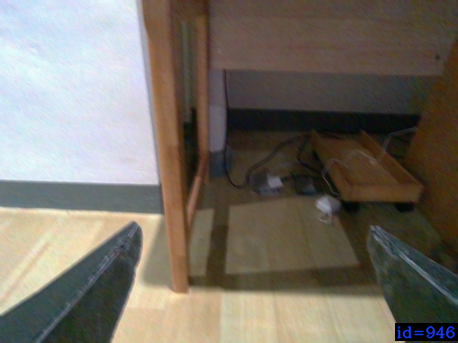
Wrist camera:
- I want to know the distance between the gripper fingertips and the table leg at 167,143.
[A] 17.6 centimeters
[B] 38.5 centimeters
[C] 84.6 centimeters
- [B] 38.5 centimeters
